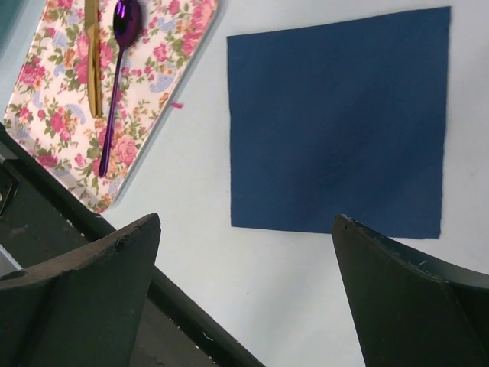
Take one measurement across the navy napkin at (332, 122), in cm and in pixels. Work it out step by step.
Actual size ≈ 20.0 cm
Opposite edges: (230, 122), (445, 122)
Apparent size = 445 − 230 = 215 px
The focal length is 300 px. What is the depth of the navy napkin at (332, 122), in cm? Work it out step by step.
Depth = focal length × actual size ÷ apparent size = 300 × 20.0 ÷ 215 = 27.9 cm
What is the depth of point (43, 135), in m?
0.407
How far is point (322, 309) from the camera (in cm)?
30.8
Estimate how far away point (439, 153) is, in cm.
25.9
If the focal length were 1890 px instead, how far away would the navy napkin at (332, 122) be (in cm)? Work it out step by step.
Depth = focal length × actual size ÷ apparent size = 1890 × 20.0 ÷ 215 = 175.8 cm
